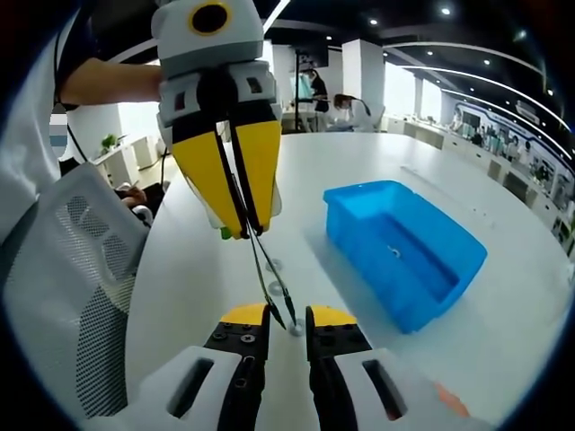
Which is the more faraway one, point x=354, y=136 or point x=354, y=247? Format: JSON
Answer:
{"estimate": "point x=354, y=136"}
Find the real distance, not the image one, between point x=150, y=348 and point x=354, y=136. Give it in m. Format: JSON
Answer:
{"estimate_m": 0.877}
Is point x=437, y=217 nearer the camera than point x=410, y=314, or is it the reverse? Format: JSON
Answer:
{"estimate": "point x=410, y=314"}
does the camera sit more than 1.5 m from point x=395, y=102
Format: JSON
Answer:
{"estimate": true}
please estimate depth for point x=264, y=139
Give it in m. Format: JSON
Answer:
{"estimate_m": 0.075}
Estimate the camera's range to point x=150, y=348. Give it in m. Format: JSON
Answer:
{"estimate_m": 0.102}
What is the Euclidean distance between point x=264, y=139 and point x=410, y=314 in m? Format: JSON
Answer:
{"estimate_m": 0.151}
